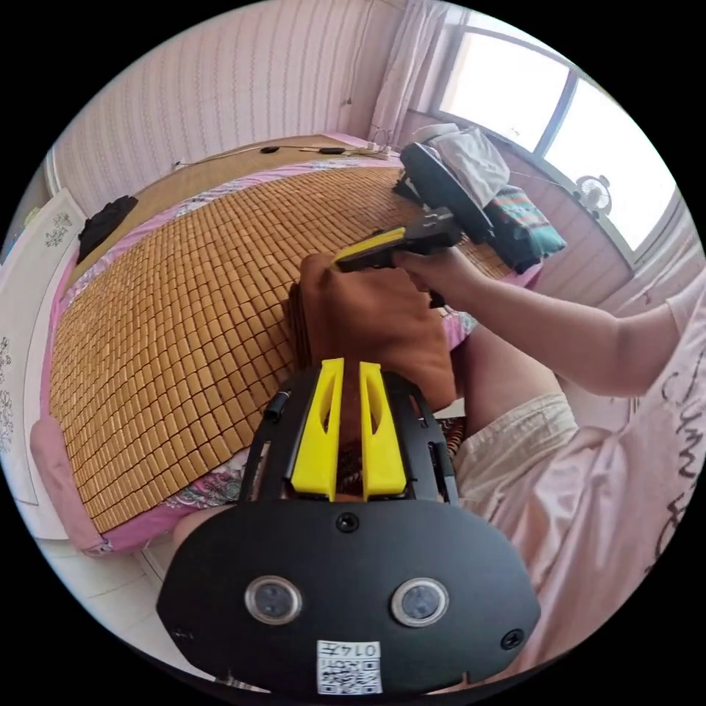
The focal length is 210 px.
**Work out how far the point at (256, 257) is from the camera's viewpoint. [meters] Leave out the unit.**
0.428

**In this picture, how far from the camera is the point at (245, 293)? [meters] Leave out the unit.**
0.381

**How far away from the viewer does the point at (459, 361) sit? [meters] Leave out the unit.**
0.466

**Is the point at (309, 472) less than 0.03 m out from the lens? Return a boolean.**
false

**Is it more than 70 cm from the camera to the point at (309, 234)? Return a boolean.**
false

